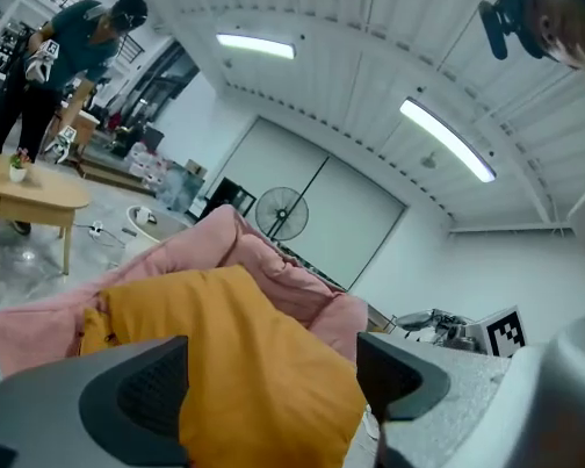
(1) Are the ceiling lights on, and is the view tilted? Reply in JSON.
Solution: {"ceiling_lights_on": true, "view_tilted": true}
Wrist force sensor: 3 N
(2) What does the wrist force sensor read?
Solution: 3 N
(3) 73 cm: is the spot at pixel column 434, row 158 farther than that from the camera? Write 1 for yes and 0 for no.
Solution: 1
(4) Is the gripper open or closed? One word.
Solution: Open
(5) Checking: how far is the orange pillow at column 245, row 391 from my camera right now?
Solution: 19 cm
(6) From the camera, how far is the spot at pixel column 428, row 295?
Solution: 250 cm
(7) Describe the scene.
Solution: A tilted, wide-angle view shows a large room with white walls and a ribbed white ceiling. Dark gripper fingers frame a mustard-coloured cushion-like item in front of a padded pink item. Behind are a small wooden table, a large round fan and a person wearing a cap, holding a white device.
